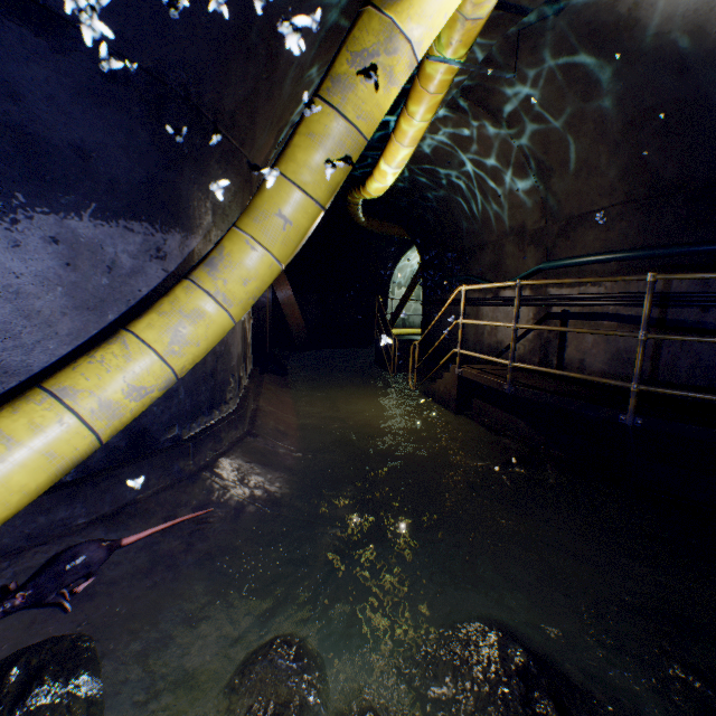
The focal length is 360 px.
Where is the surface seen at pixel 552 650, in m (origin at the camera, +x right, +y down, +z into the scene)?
(0.99, 1.49, 1.83)

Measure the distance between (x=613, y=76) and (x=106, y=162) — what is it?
4.85 meters

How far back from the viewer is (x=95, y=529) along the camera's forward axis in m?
2.12

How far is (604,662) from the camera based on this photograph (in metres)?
1.87

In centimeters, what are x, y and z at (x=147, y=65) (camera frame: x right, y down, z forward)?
(-130, -181, 221)

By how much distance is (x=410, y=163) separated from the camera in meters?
7.26

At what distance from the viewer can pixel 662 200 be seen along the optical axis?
401cm

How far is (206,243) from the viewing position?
3.02 meters

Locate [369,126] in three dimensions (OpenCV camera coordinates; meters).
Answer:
(0.07, -1.39, 2.16)

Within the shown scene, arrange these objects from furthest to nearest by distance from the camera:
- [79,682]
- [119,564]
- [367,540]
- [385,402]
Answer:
1. [385,402]
2. [367,540]
3. [119,564]
4. [79,682]

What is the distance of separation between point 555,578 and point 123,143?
406cm

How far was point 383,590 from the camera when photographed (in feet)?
7.73

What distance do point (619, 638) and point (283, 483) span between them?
8.23ft

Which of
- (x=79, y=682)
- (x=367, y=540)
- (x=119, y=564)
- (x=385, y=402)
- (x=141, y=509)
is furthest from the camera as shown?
(x=385, y=402)

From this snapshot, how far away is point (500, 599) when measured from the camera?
2.33 metres

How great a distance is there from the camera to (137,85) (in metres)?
2.20

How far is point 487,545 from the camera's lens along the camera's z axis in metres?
2.86

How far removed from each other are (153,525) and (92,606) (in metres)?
0.53

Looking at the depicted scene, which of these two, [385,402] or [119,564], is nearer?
[119,564]

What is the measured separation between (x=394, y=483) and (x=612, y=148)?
462 centimetres

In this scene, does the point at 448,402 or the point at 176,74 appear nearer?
the point at 176,74

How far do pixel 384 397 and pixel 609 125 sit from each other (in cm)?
542

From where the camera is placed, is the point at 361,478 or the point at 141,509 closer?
the point at 141,509
